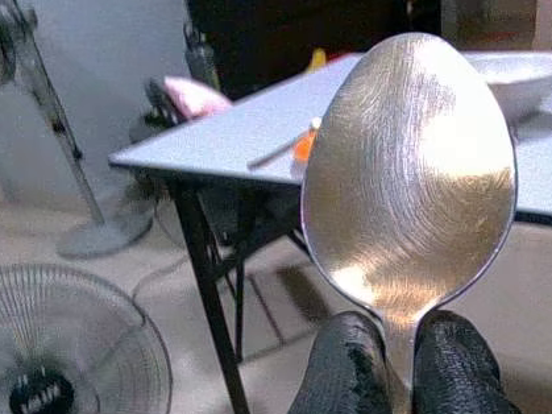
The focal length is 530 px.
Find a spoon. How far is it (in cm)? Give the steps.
Pixel: (410, 172)
Edges: (302, 195), (480, 273)
Apparent size = √((480 - 302)² + (273 - 195)²) = 194 px
Physical size ≈ 4.3 cm
Depth = focal length · physical size / apparent size = 530 · 4.3 / 194 = 11.7 cm
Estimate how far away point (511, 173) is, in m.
0.109
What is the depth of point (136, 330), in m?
0.957
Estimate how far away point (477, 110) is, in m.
0.114
